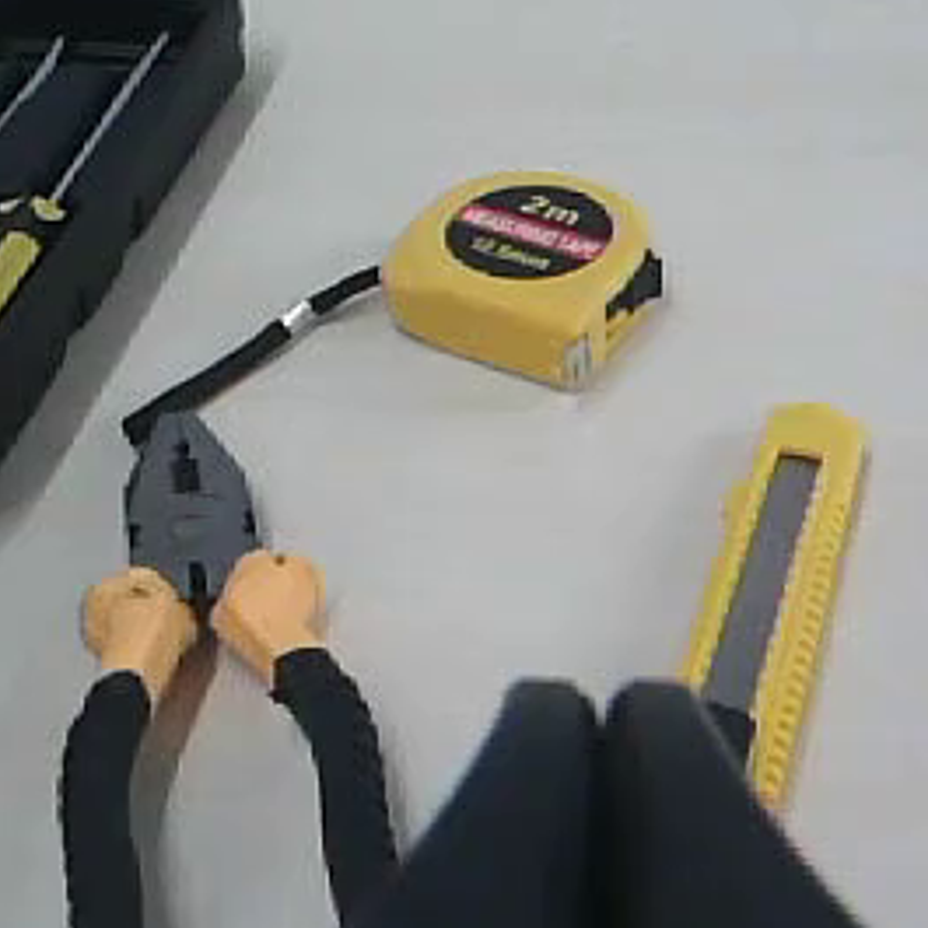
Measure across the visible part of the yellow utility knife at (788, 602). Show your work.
Real span ≈ 2.5 cm
Edges: (709, 581), (834, 615)
Span in pixels = sqrt((834 - 709)^2 + (615 - 581)^2) = 130 px
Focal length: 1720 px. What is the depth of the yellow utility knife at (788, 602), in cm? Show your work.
Depth = focal length * real span / span in pixels = 1720 * 2.5 / 130 = 33.1 cm
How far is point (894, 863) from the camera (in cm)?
29.8
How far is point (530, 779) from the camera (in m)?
0.099
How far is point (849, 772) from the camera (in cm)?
31.3
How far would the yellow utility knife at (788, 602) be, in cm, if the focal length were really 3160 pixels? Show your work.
Depth = focal length * real span / span in pixels = 3160 * 2.5 / 130 = 60.8 cm
